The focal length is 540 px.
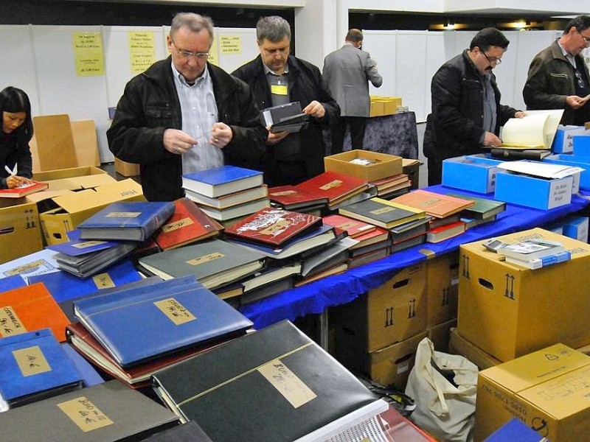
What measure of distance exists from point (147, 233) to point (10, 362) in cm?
72

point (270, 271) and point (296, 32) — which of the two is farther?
point (296, 32)

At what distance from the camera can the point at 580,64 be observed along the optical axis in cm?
387

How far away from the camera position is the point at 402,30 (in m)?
7.69

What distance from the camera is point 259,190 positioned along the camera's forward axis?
1.94 metres

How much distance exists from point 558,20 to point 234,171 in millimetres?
10238

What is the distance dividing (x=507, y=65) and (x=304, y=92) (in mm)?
7347

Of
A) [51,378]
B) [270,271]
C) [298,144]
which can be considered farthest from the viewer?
[298,144]

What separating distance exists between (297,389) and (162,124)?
5.05 feet

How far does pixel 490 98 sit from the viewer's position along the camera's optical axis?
10.8 feet

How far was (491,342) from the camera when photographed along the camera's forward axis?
1900 millimetres

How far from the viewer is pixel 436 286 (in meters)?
2.13

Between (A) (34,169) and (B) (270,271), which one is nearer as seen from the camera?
(B) (270,271)

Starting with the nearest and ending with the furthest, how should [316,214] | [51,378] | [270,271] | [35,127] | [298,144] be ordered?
[51,378] < [270,271] < [316,214] < [298,144] < [35,127]

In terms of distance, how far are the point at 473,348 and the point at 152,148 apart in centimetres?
142

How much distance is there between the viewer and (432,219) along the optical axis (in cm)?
208

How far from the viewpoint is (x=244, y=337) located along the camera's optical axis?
1.07 meters

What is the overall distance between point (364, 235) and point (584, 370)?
0.81 meters

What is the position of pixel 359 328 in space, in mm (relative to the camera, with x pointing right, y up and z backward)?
(241, -400, -1997)

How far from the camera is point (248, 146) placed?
2.23 meters

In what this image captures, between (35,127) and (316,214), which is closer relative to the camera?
(316,214)

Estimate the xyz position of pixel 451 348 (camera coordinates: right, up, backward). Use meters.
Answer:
(0.61, -0.50, -2.10)

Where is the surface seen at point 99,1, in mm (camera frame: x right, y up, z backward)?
(-1876, 2111, -5152)
